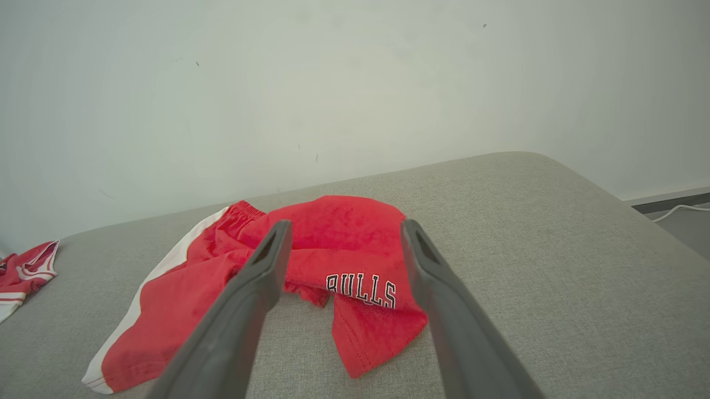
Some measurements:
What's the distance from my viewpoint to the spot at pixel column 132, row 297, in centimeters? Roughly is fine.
It's about 32 cm away.
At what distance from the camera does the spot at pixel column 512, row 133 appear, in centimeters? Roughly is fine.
That's 61 cm.
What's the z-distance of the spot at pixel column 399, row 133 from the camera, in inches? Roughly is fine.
That's 24 in.
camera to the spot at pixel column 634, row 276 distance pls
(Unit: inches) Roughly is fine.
Estimated at 9 in.
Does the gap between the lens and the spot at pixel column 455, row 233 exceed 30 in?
no
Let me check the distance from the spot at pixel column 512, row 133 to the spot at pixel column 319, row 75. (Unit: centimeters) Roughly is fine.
Straight line: 44 cm.
